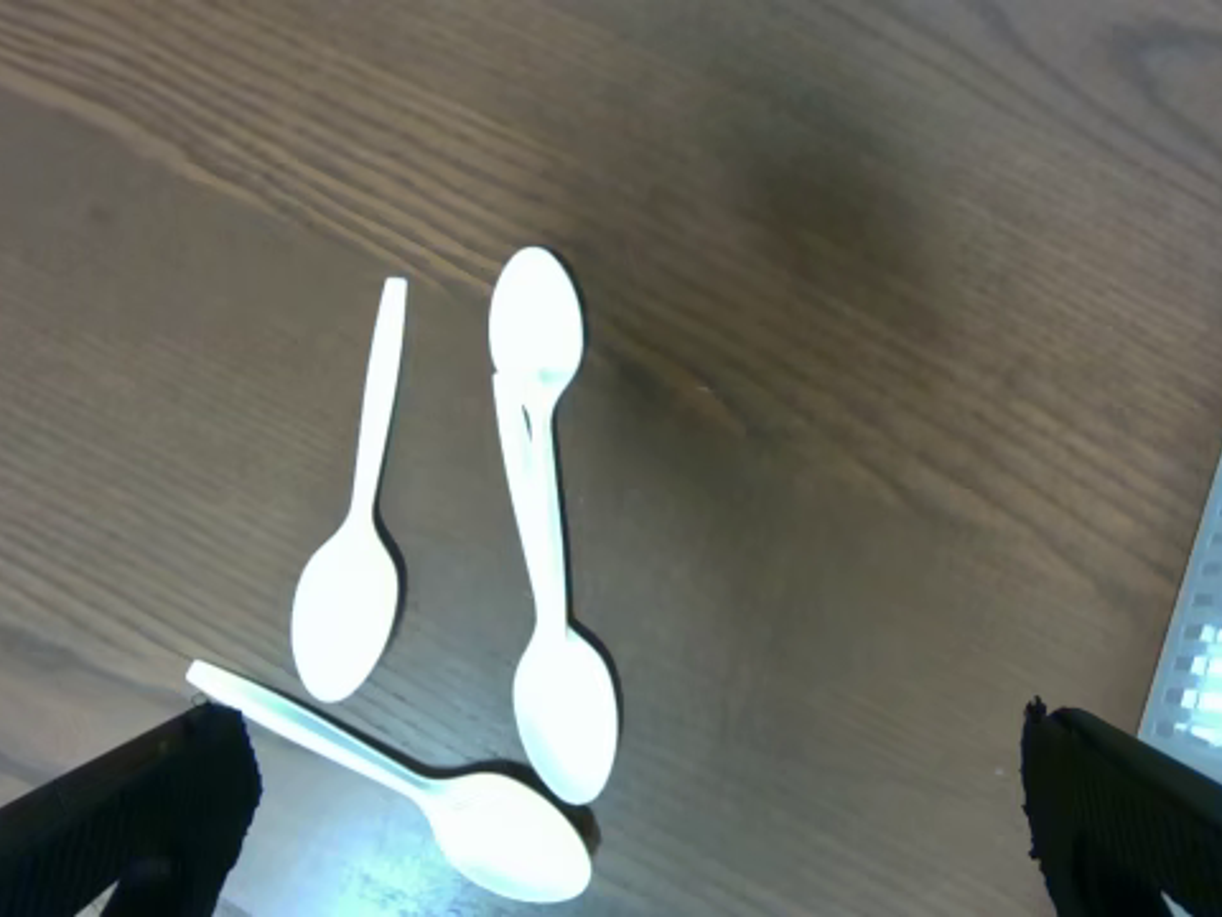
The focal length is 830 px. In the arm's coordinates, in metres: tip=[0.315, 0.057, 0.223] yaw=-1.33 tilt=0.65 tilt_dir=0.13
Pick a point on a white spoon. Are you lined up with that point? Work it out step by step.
White spoon: at (507, 839)
Where the gripper would land if lowered straight down: (575, 660)
Error right in the picture ≈ -0.023 m
Error up in the picture ≈ -0.065 m
Picture right, in the arm's axes = (cos(yaw), sin(yaw)) = (cos(-1.33), sin(-1.33)) = (0.238, -0.971)
Picture up, in the arm's axes = (-sin(yaw), cos(yaw)) = (0.971, 0.238)
Move = error right × picture right + error up × picture up = -0.023 × (0.238, -0.971) + (-0.065) × (0.971, 0.238) = (-0.069, 0.007) m
Target = tip + move = (0.315, 0.057) + (-0.069, 0.007) = (0.246, 0.064) m
Length of the move = √((-0.069)² + 0.007²) = 0.069 m
Lined up (within 0.02 m)? 0.069 ≥ 0.02, so no
